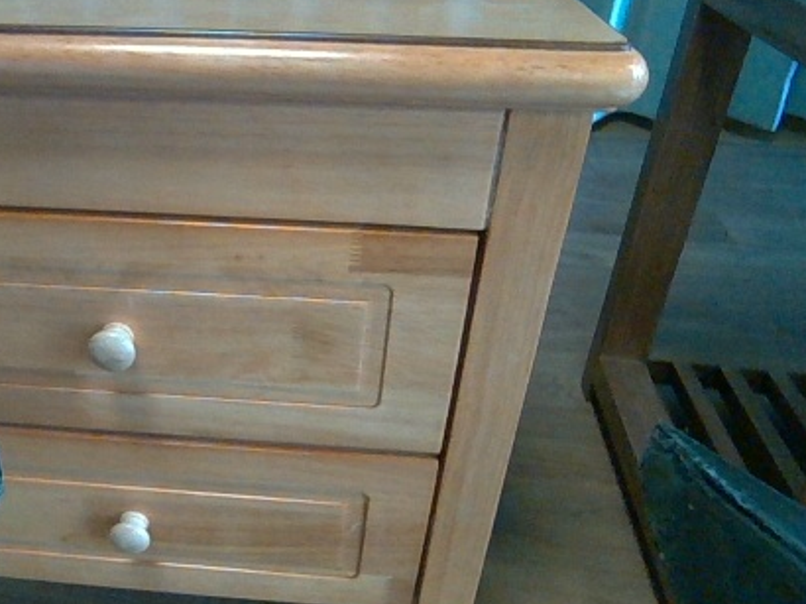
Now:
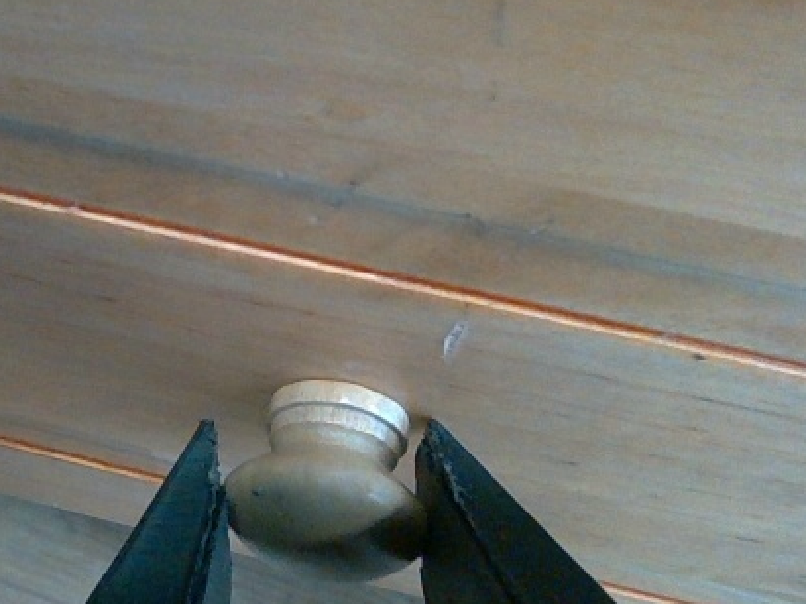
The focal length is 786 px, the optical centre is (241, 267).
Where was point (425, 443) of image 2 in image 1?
on the gripper
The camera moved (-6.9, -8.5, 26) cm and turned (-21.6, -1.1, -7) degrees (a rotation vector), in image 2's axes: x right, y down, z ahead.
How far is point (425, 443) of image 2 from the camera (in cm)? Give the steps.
Match in image 1: it moves with the camera, so can't triangulate
Depth by eye ~ 8.6 cm
